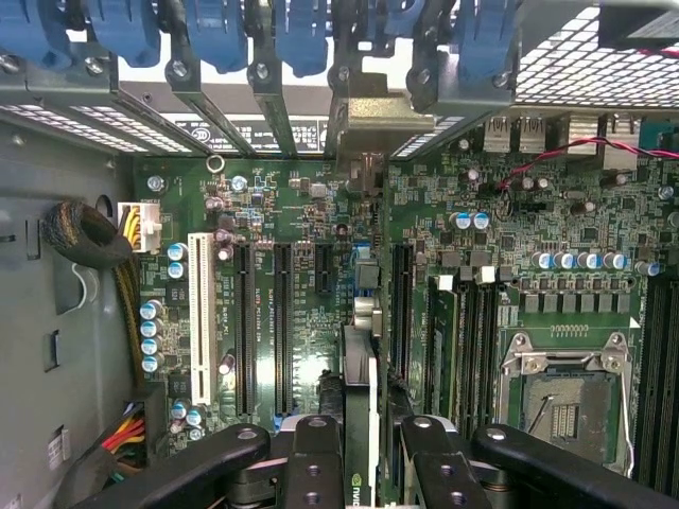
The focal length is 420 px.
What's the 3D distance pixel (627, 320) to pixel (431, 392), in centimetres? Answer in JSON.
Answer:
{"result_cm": 11.7}
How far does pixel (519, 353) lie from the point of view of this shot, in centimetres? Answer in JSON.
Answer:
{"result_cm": 22.6}
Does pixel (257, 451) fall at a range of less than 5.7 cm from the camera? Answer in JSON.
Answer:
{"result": false}
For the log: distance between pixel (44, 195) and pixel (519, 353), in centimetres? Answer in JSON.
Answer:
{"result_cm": 23.1}
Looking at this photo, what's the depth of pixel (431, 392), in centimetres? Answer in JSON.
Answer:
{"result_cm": 22.6}
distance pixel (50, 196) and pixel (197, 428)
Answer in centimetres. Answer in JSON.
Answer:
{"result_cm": 13.6}
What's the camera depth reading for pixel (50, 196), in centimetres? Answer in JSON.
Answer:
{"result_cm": 15.4}
